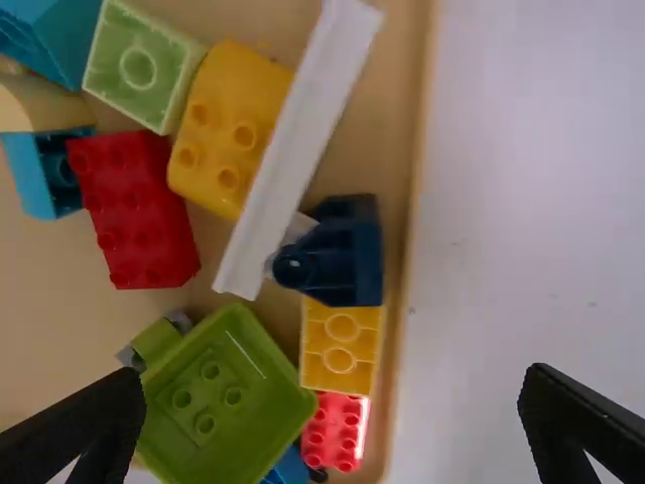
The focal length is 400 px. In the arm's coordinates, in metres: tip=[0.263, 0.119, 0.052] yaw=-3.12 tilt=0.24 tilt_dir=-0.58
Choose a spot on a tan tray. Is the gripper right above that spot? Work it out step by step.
Tan tray: pixel (50, 324)
Spot straight below the gripper: (358, 302)
Gap right in the image ≈ -0.174 m
Gap up in the image ≈ -0.045 m
Image right, in the arm's axes = (cos(yaw), sin(yaw)) = (cos(-3.12), sin(-3.12)) = (-1.000, -0.022)
Image up, in the arm's axes = (-sin(yaw), cos(yaw)) = (0.022, -1.000)
Move = gap right × image right + gap up × image up = -0.174 × (-1.000, -0.022) + (-0.045) × (0.022, -1.000) = (0.173, 0.049) m
New position = tip + move = (0.263, 0.119) + (0.173, 0.049) = (0.436, 0.168) m
Distance to move = √(0.173² + 0.049²) = 0.180 m
Lined up (within 0.02 m)? 0.180 ≥ 0.02, so no
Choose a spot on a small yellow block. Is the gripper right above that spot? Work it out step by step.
Small yellow block: pixel (342, 348)
Spot straight below the gripper: (358, 302)
Gap right in the image ≈ -0.008 m
Gap up in the image ≈ -0.028 m
Image right, in the arm's axes = (cos(yaw), sin(yaw)) = (cos(-3.12), sin(-3.12)) = (-1.000, -0.022)
Image up, in the arm's axes = (-sin(yaw), cos(yaw)) = (0.022, -1.000)
Move = gap right × image right + gap up × image up = -0.008 × (-1.000, -0.022) + (-0.028) × (0.022, -1.000) = (0.007, 0.028) m
New position = tip + move = (0.263, 0.119) + (0.007, 0.028) = (0.270, 0.147) m
Distance to move = √(0.007² + 0.028²) = 0.029 m
Lined up (within 0.02 m)? 0.029 ≥ 0.02, so no
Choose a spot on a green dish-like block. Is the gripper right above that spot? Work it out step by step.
Green dish-like block: pixel (222, 393)
Spot straight below the gripper: (358, 302)
Gap right in the image ≈ -0.058 m
Gap up in the image ≈ -0.051 m
Image right, in the arm's axes = (cos(yaw), sin(yaw)) = (cos(-3.12), sin(-3.12)) = (-1.000, -0.022)
Image up, in the arm's axes = (-sin(yaw), cos(yaw)) = (0.022, -1.000)
Move = gap right × image right + gap up × image up = -0.058 × (-1.000, -0.022) + (-0.051) × (0.022, -1.000) = (0.057, 0.052) m
New position = tip + move = (0.263, 0.119) + (0.057, 0.052) = (0.320, 0.171) m
Distance to move = √(0.057² + 0.052²) = 0.077 m
Lined up (within 0.02 m)? 0.077 ≥ 0.02, so no
